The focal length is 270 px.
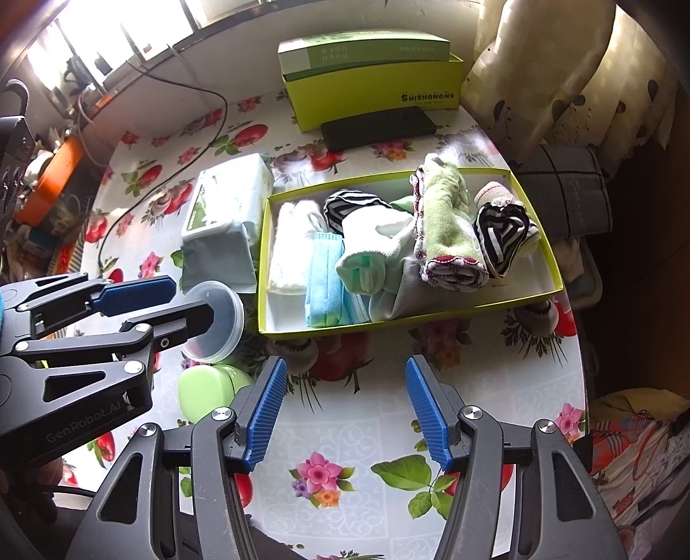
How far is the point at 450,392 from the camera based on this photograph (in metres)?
0.09

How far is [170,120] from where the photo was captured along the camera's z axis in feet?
1.38

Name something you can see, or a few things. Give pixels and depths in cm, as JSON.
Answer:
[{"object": "green tray", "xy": [410, 321], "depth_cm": 20.5}]

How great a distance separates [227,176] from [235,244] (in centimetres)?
9.1

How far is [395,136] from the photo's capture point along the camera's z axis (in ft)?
1.05

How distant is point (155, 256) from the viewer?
1.047 ft

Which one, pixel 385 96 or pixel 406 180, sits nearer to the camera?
pixel 406 180

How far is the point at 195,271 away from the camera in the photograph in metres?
0.24

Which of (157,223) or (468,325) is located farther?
(157,223)

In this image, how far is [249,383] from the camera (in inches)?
8.73

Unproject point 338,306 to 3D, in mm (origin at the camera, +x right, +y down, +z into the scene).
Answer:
(-5, 11, 217)

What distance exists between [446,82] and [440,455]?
1.525 ft

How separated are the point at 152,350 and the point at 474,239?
8.41 inches

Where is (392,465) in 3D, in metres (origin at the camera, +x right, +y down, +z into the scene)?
(0.041, 0.150, 0.191)

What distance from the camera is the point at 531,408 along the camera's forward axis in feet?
0.61

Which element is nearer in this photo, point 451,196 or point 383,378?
point 451,196

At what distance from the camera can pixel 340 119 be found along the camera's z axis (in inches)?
13.74

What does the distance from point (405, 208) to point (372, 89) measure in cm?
22.4
